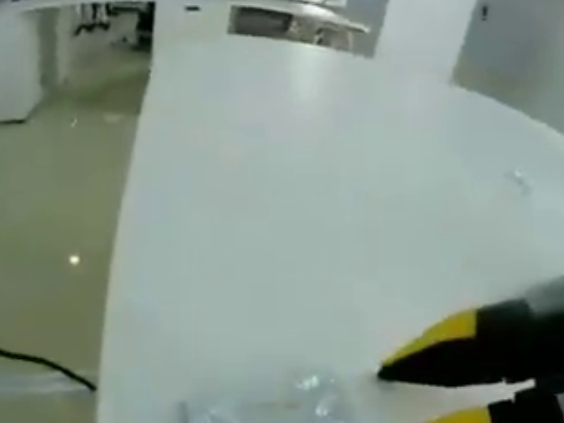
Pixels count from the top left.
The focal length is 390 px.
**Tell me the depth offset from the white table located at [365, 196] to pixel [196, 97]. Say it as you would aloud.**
One hundred seventeen millimetres

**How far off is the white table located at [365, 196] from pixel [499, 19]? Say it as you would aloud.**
Three thousand three hundred thirty-one millimetres

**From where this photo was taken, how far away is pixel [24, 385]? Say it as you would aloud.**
Seven hundred seventy-five millimetres

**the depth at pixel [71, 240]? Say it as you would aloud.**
One thousand two hundred fifty-one millimetres

